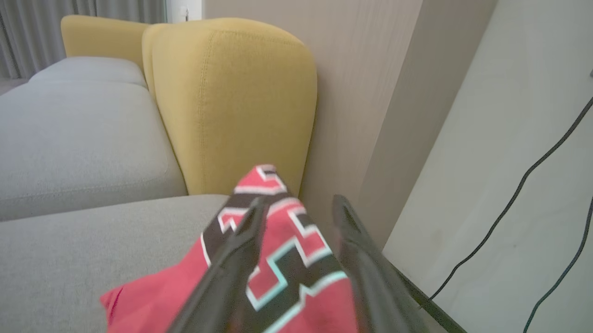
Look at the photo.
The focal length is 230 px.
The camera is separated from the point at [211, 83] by 16.9 in.
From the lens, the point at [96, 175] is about 18.3 in away.
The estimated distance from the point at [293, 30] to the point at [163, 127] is 22.1 in.
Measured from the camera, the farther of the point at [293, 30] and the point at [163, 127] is the point at [163, 127].
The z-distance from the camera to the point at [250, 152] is 20.7 in.
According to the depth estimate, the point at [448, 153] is 22.9 in from the camera.
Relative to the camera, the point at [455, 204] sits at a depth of 23.3 in.
